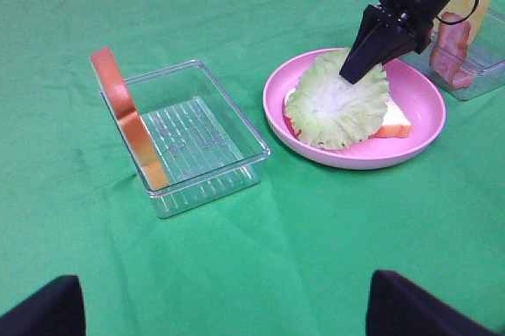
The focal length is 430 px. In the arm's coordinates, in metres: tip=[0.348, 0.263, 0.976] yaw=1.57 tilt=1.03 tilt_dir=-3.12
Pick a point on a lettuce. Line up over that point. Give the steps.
Lettuce: at (335, 112)
Spot straight below the gripper: below the image
Offset right in the image: about 0.125 m
Offset up in the image: about 0.321 m
Image right, in the arm's axes = (cos(yaw), sin(yaw)) = (cos(1.57), sin(1.57)) = (0.001, 1.000)
Image up, in the arm's axes = (-sin(yaw), cos(yaw)) = (-1.000, 0.001)
Move = offset right * image right + offset up * image up = 0.125 * (0.001, 1.000) + 0.321 * (-1.000, 0.001) = (-0.321, 0.125) m
New position = tip + move = (0.348, 0.263) + (-0.321, 0.125) = (0.027, 0.388) m
Distance to move = sqrt((-0.321)^2 + 0.125^2) = 0.344 m
Lined up before moving (within 0.02 m)? 0.344 >= 0.02, so no
